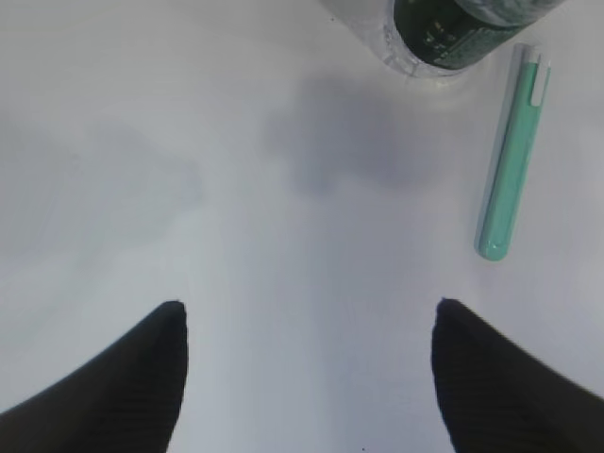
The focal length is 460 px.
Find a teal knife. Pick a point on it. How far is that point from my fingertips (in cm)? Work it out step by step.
Where the fingertips would meet: at (312, 348), depth: about 12.0 cm
Teal knife: at (511, 160), depth: about 27.0 cm
Ahead = object depth - fingertip depth = 27.0 - 12.0 = 15.0 cm
Right of the fingertips: about 11.8 cm
Down from the fingertips: about -6.4 cm
Distance = sqrt(ahead^2 + right^2 + down^2) = sqrt(15.0^2 + 11.8^2 + (-6.4)^2) = 20.1 cm
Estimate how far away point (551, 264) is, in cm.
28.2
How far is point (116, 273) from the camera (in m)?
0.25
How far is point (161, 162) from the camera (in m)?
0.26
